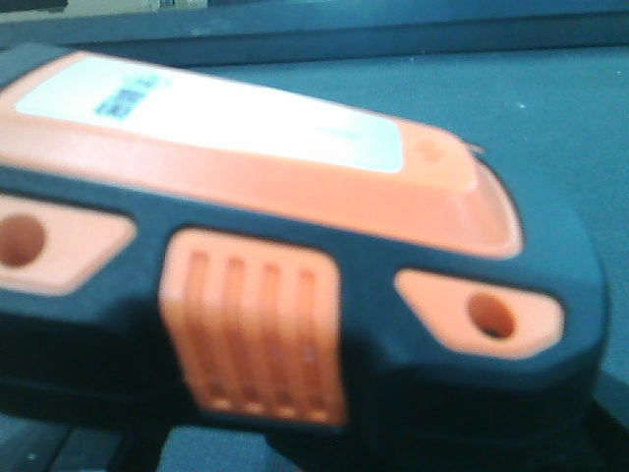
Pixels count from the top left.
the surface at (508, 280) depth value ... 5.6 cm
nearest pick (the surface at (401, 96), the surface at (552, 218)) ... The surface at (552, 218)
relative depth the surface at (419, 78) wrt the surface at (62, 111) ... 50.4 cm
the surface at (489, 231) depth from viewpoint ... 6.0 cm
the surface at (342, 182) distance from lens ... 6.2 cm
